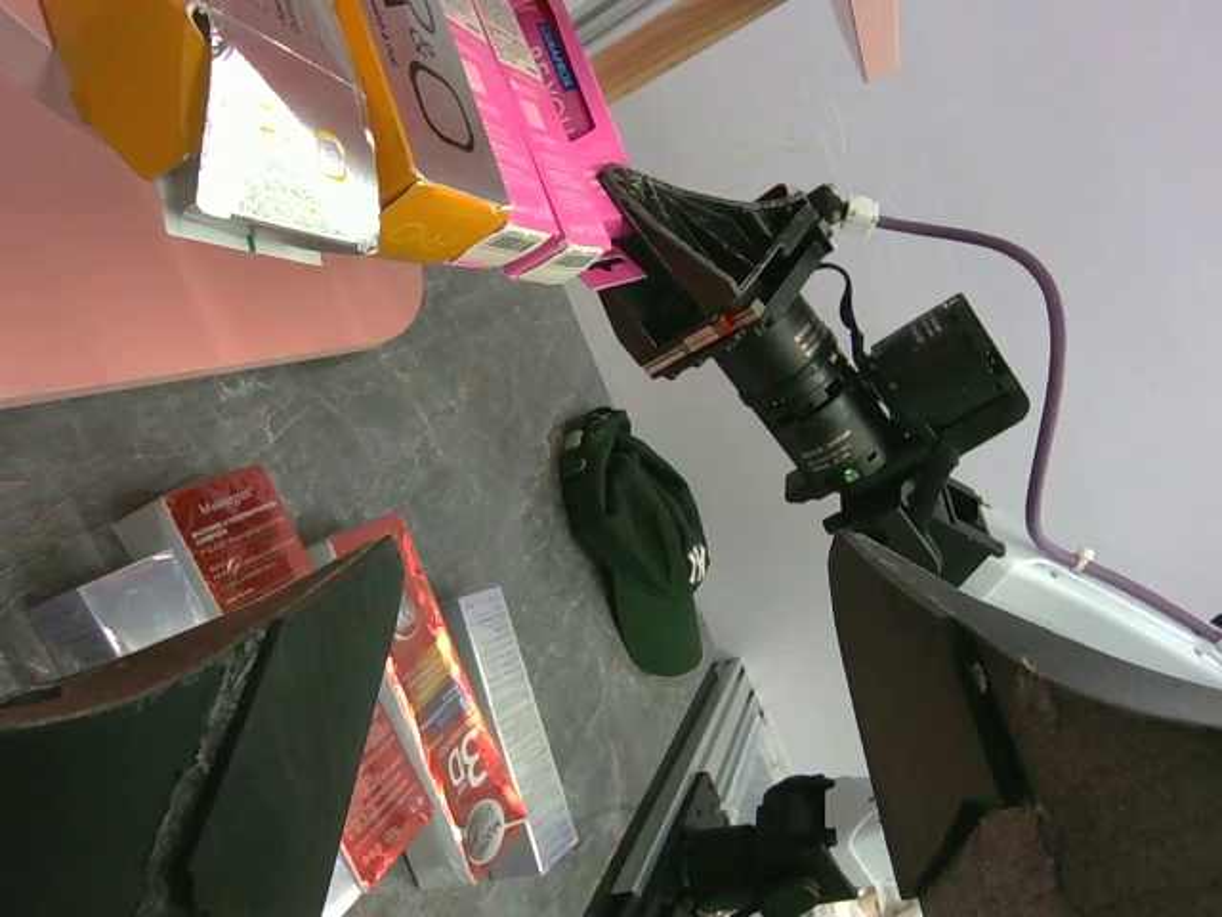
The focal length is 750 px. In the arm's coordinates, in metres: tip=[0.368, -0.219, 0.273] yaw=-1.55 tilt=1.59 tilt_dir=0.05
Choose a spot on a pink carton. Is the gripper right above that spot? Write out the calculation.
Pink carton: pixel (531, 228)
Going straight down, the gripper lands: left of the picture
Offset right in the picture ~ -0.001 m
Offset up in the picture ~ 0.149 m
Picture right, in the arm's axes = (cos(yaw), sin(yaw)) = (cos(-1.55), sin(-1.55)) = (0.021, -1.000)
Picture up, in the arm's axes = (-sin(yaw), cos(yaw)) = (1.000, 0.021)
Move = offset right * picture right + offset up * picture up = -0.001 * (0.021, -1.000) + 0.149 * (1.000, 0.021) = (0.149, 0.004) m
Goal = tip + move = (0.368, -0.219) + (0.149, 0.004) = (0.517, -0.215) m
Distance to move = sqrt(0.149**2 + 0.004**2) = 0.149 m
Lined up (within 0.02 m)? 0.149 >= 0.02, so no
